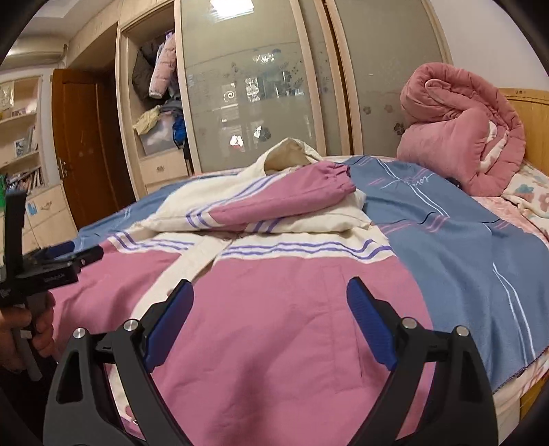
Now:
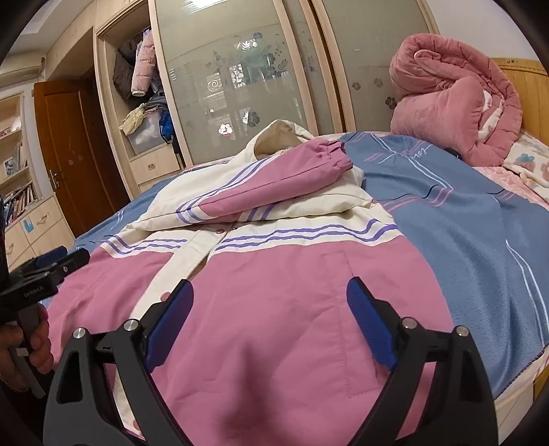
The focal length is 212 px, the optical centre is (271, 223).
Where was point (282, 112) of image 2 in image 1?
[293, 128]
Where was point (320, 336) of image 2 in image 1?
[313, 338]
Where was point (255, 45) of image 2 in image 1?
[273, 60]
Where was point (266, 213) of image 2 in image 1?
[272, 226]
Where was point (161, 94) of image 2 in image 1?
[177, 99]
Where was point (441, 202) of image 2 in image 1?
[436, 229]
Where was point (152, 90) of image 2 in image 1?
[169, 93]
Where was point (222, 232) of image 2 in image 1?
[228, 239]
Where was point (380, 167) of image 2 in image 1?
[382, 192]
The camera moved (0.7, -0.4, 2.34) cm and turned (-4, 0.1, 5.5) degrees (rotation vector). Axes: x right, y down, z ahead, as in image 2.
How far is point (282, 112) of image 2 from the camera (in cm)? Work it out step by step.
Match in image 1: (293, 128)
Lens distortion: too large to triangulate
Estimated depth ≈ 105.7 cm
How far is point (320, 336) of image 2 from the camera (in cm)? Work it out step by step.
Match in image 1: (313, 338)
Lens distortion: too large to triangulate
Estimated depth ≈ 14.3 cm
